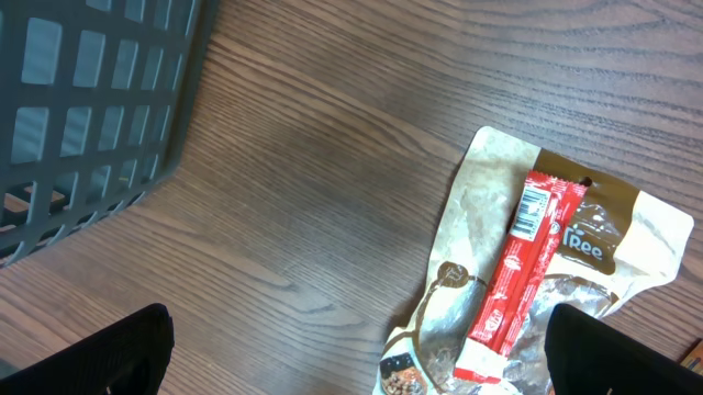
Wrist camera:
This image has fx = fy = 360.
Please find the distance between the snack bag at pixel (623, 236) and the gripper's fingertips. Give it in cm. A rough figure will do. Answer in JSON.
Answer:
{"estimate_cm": 22}
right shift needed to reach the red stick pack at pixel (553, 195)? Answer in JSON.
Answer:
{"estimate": true}
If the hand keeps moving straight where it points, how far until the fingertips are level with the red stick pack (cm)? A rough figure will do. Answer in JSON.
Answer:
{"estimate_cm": 12}
